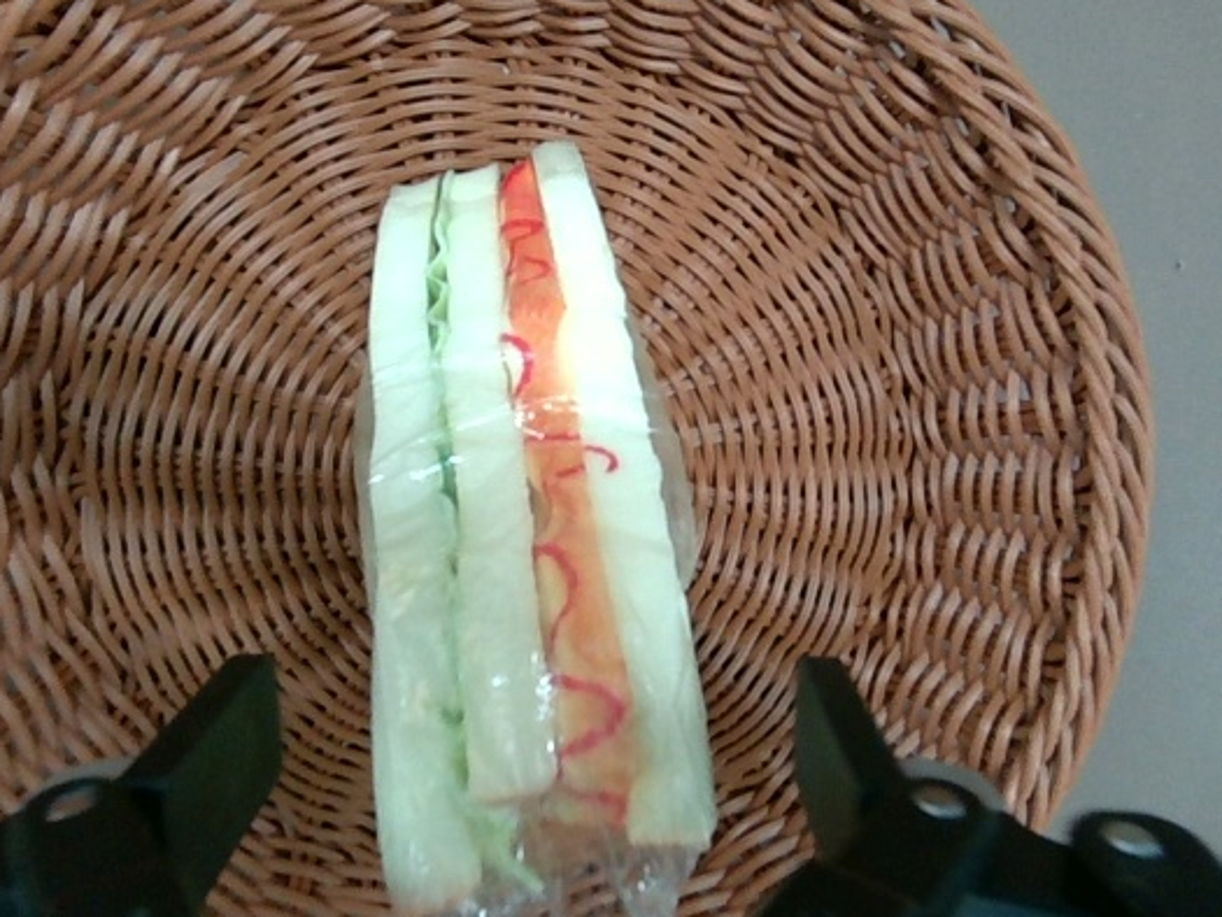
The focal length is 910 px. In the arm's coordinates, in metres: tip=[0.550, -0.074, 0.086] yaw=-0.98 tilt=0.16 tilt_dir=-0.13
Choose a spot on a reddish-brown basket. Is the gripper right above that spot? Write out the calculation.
Reddish-brown basket: at (131, 154)
Going straight down, the gripper lands at: (544, 675)
Offset right in the image ~ -0.092 m
Offset up in the image ~ 0.106 m
Image right, in the arm's axes = (cos(yaw), sin(yaw)) = (cos(-0.98), sin(-0.98)) = (0.557, -0.830)
Image up, in the arm's axes = (-sin(yaw), cos(yaw)) = (0.830, 0.557)
Move = offset right * image right + offset up * image up = -0.092 * (0.557, -0.830) + 0.106 * (0.830, 0.557) = (0.037, 0.135) m
Target = tip + move = (0.550, -0.074) + (0.037, 0.135) = (0.587, 0.061) m
Distance to move = sqrt(0.037**2 + 0.135**2) = 0.140 m
Lined up (within 0.02 m)? 0.140 >= 0.02, so no
